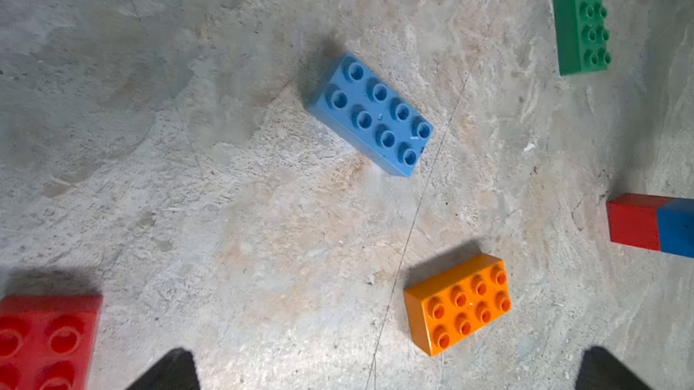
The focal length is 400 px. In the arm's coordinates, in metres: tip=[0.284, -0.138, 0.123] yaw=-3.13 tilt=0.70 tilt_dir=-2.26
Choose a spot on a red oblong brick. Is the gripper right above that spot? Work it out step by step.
Red oblong brick: at (28, 379)
Spot straight below the gripper: (274, 256)
Error right in the picture ≈ -0.088 m
Error up in the picture ≈ -0.026 m
Picture right, in the arm's axes = (cos(yaw), sin(yaw)) = (cos(-3.13), sin(-3.13)) = (-1.000, -0.012)
Picture up, in the arm's axes = (-sin(yaw), cos(yaw)) = (0.012, -1.000)
Move = error right × picture right + error up × picture up = -0.088 × (-1.000, -0.012) + (-0.026) × (0.012, -1.000) = (0.088, 0.027) m
New position = tip + move = (0.284, -0.138) + (0.088, 0.027) = (0.372, -0.111) m
Length of the move = √(0.088² + 0.027²) = 0.092 m
Lined up (within 0.02 m)? 0.092 ≥ 0.02, so no
